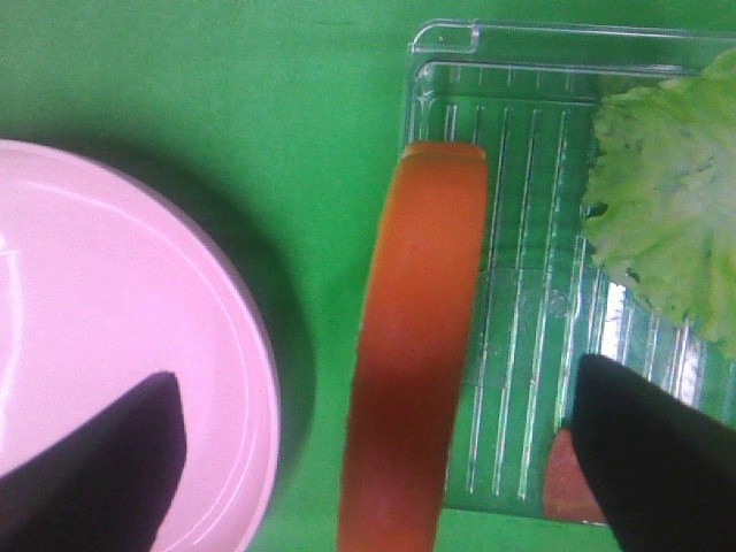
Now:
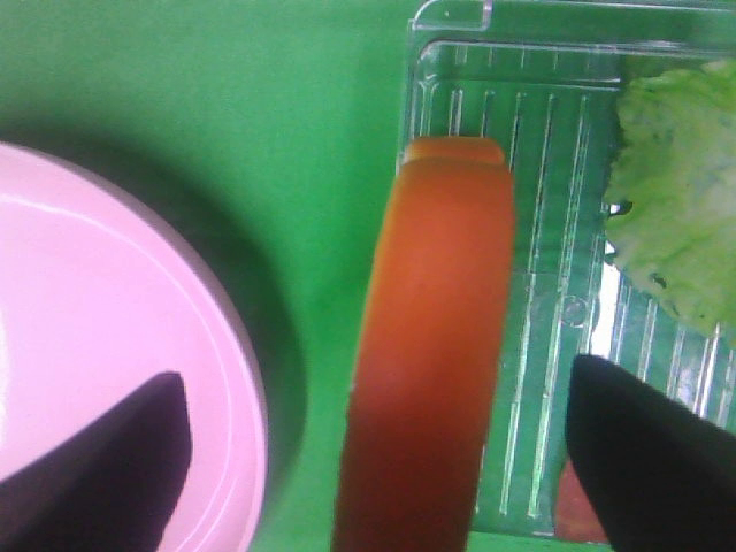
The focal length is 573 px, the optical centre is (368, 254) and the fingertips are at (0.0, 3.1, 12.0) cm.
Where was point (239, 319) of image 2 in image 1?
[257, 307]
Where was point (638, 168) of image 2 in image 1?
[612, 174]
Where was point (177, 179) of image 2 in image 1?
[202, 183]
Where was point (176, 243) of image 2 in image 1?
[202, 236]
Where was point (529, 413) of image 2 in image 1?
[518, 398]
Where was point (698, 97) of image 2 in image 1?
[661, 111]
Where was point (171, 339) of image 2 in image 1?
[193, 326]
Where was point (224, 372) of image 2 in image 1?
[242, 356]
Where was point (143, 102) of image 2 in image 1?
[172, 114]
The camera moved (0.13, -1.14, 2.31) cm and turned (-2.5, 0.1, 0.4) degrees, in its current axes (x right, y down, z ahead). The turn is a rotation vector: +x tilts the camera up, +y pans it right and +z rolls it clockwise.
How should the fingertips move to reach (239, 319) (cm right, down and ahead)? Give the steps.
Match in image 1: (257, 307)
Lens distortion: small
With the camera's turn undone = (257, 307) rotated by (2.5, -0.1, -0.4) degrees = (257, 283)
Shift in y = 283 − 319 = -36 px
Pixels from centre = 283 − 254 = 29 px
Depth = (focal length × move down − pixels from centre × move ahead) ÷ shift = (573 × (-1.14) − 29 × 2.31) ÷ (-36) = (-653.22 − 66.99) ÷ (-36) = -720.21 ÷ (-36) = 20.0 cm
Right of the camera = (x − centre x) × depth ÷ focal length = (239 − 368) × 20.0 ÷ 573 = -4.5 cm
Down from the camera = (y − centre y) × depth ÷ focal length = (319 − 254) × 20.0 ÷ 573 = 2.3 cm
From the fingertips = (right, down, depth) − fingertips = (-4.5, 2.3, 20.0) − (0.0, 3.1, 12.0) = (-4.5, -0.8, 8.0) cm
Between the fingers? no
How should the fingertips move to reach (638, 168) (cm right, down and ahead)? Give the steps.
Match in image 1: (612, 174)
Lens distortion: small
With the camera's turn undone = (612, 174) rotated by (2.5, -0.1, -0.4) degrees = (612, 147)
Shift in x = 612 − 638 = -26 px
Pixels from centre = 612 − 368 = 244 px
Depth = (focal length × move right − pixels from centre × move ahead) ÷ shift = (573 × 0.13 − 244 × 2.31) ÷ (-26) = (74.49 − 563.64) ÷ (-26) = -489.15 ÷ (-26) = 18.8 cm
Right of the camera = (x − centre x) × depth ÷ focal length = (638 − 368) × 18.8 ÷ 573 = 8.9 cm
Down from the camera = (y − centre y) × depth ÷ focal length = (168 − 254) × 18.8 ÷ 573 = -2.8 cm
From the fingertips = (right, down, depth) − fingertips = (8.9, -2.8, 18.8) − (0.0, 3.1, 12.0) = (8.9, -5.9, 6.8) cm
Between the fingers? no
